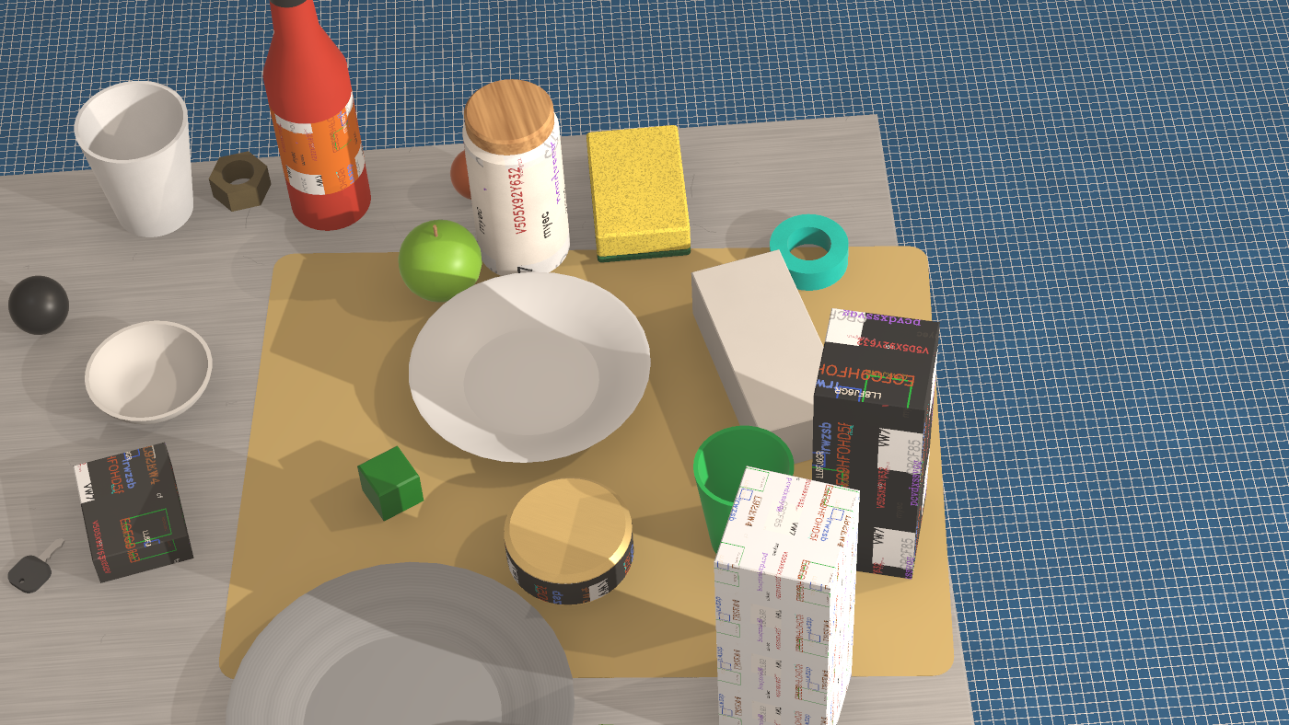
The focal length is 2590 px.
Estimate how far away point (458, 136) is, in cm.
315.4
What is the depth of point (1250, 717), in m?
2.61
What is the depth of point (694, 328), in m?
1.85
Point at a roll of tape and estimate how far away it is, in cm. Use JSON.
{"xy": [817, 235], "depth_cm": 188.9}
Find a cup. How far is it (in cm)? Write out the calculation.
Position in the image: (136, 133)
Edges: (128, 82), (138, 234)
Size in the image = sqrt((138 - 128)^2 + (234 - 82)^2) = 152 px
Actual size: about 11.2 cm
Distance = focal length * actual size / size in the image = 2590 * 11.2 / 152 = 190.8 cm
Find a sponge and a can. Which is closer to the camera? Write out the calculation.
Sponge: pixel (638, 193), depth: about 189.5 cm
Can: pixel (569, 541), depth: about 170.1 cm
Depths: 170.1 < 189.5
Closer to the camera: can
